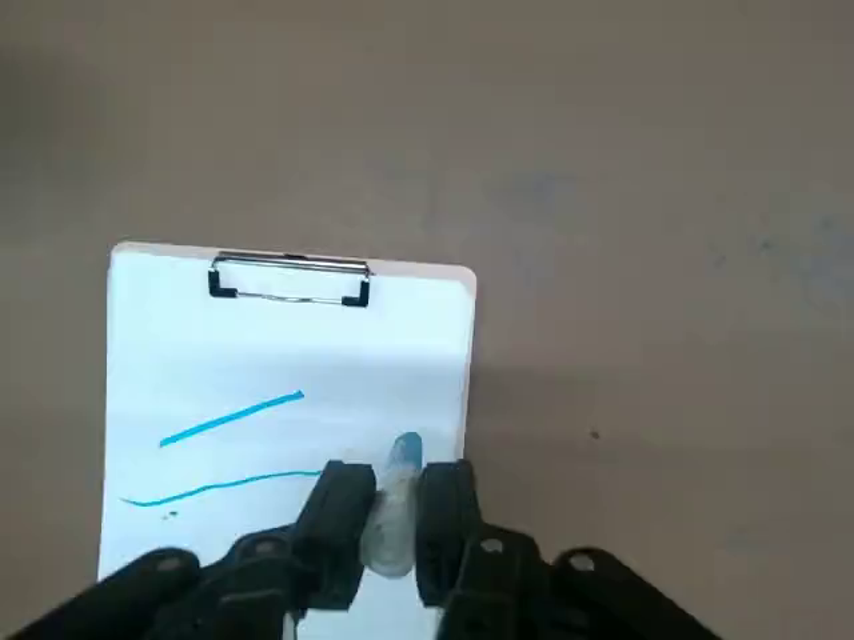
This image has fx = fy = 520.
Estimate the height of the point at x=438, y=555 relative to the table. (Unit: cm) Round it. 21cm
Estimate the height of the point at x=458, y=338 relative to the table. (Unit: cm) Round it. 0cm
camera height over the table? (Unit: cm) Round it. 32cm
